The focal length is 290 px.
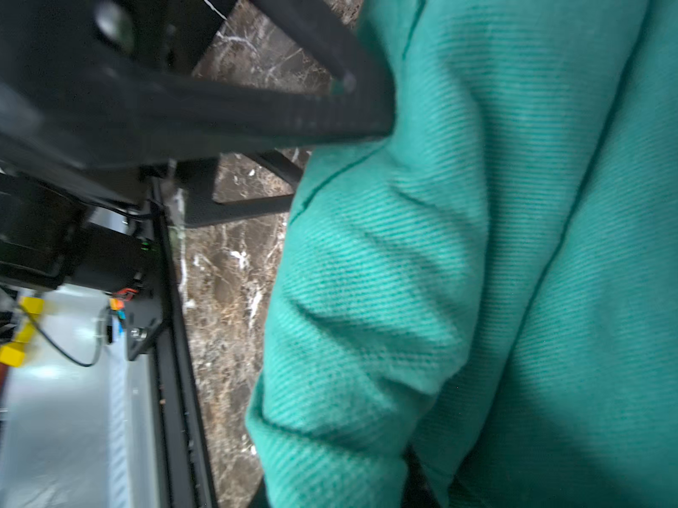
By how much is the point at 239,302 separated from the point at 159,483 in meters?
0.143

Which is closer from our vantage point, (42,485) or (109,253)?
(109,253)

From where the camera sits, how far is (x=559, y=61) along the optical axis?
0.212ft

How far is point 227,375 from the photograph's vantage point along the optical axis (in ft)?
0.715

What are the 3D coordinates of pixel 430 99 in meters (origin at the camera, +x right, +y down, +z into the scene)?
(0.020, -0.031, 0.062)

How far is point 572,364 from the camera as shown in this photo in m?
0.080

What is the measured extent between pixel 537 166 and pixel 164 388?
31.0 centimetres

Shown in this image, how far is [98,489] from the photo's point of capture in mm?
264

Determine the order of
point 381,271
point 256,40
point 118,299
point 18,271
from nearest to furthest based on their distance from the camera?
1. point 381,271
2. point 18,271
3. point 118,299
4. point 256,40

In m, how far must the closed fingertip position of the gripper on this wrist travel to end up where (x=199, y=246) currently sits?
0.257

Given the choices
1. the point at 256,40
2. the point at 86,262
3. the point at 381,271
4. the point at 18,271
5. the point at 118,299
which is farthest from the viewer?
the point at 256,40

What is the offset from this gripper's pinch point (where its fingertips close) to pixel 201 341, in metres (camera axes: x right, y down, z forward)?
(-0.122, 0.020, 0.155)

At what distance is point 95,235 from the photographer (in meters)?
0.288

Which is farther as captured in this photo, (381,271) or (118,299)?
(118,299)

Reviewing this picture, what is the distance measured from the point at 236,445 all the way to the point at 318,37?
220 mm

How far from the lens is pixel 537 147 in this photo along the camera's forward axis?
0.228 ft

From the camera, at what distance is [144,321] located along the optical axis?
29.2 cm

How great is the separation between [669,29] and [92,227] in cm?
40.2

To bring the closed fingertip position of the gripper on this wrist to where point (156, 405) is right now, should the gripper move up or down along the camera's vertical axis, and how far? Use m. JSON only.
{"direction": "down", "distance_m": 0.075}

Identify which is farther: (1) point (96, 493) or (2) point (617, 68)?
(1) point (96, 493)

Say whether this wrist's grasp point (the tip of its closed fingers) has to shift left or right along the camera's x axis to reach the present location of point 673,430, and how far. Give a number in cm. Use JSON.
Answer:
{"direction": "right", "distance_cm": 8.3}

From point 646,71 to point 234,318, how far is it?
0.822ft

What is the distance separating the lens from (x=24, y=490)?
360 millimetres

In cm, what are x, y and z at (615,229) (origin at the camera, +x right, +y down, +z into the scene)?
(7.7, -0.6, 8.0)

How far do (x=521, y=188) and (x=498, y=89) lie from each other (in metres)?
0.023

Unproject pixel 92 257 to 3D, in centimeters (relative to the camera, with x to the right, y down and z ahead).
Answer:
(-24.7, 0.4, 28.5)

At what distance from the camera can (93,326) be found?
38.7 cm
